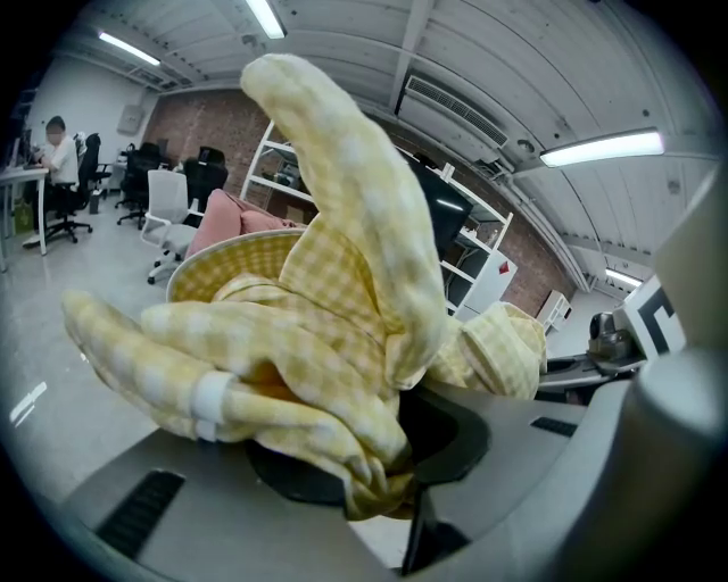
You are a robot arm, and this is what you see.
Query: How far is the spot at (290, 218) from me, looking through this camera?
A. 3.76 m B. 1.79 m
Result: B.
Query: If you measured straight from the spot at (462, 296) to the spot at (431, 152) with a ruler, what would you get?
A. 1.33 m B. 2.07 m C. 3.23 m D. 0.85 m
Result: B.
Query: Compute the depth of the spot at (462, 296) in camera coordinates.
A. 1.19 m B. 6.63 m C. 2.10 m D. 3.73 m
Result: C.
